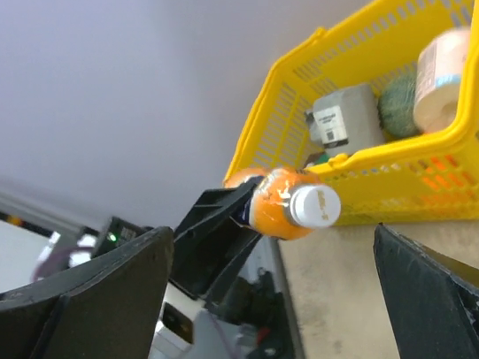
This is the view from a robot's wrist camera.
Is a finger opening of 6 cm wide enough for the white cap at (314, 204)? yes
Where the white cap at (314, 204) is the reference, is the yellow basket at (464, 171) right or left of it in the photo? right
